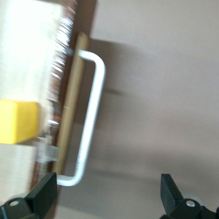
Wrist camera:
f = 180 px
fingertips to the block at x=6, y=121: 5 in.
